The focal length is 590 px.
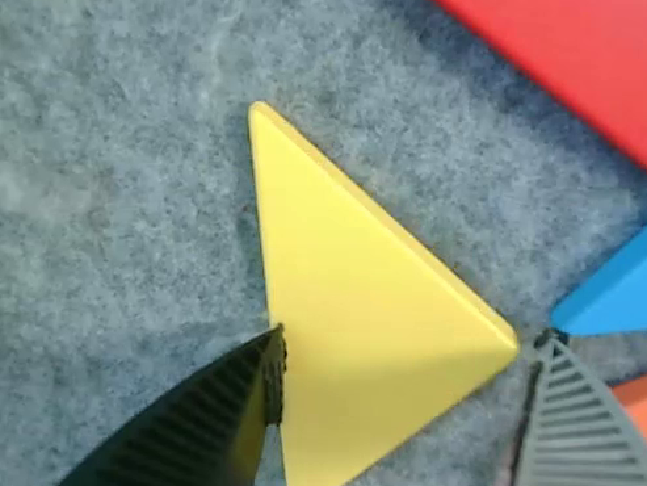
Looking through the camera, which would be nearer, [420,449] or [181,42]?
[181,42]

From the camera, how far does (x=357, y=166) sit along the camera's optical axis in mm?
114

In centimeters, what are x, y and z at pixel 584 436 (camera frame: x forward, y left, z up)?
(8.9, -3.8, -2.8)

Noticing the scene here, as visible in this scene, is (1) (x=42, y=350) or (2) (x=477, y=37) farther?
(1) (x=42, y=350)

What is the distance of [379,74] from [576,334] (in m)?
0.064

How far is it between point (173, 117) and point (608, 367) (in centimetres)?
10.7

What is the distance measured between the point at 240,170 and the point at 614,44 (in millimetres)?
68

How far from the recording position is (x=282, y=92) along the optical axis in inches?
4.24

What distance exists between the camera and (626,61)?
0.323 feet

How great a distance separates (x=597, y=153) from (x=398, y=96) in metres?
0.040

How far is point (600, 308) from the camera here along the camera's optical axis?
11.7 centimetres

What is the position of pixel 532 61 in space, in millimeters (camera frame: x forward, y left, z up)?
(98, -34, 30)

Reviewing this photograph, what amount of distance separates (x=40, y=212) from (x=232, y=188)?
3.9 cm

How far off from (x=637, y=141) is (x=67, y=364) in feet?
0.402

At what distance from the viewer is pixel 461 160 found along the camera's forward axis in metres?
0.114

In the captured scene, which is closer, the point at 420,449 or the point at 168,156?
the point at 168,156

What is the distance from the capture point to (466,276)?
12.5cm

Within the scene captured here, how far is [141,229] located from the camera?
0.118 metres

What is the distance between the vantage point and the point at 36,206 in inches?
4.56

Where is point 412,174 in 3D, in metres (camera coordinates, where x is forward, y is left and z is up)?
(0.115, -0.017, 0.013)

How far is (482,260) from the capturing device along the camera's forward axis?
0.123m
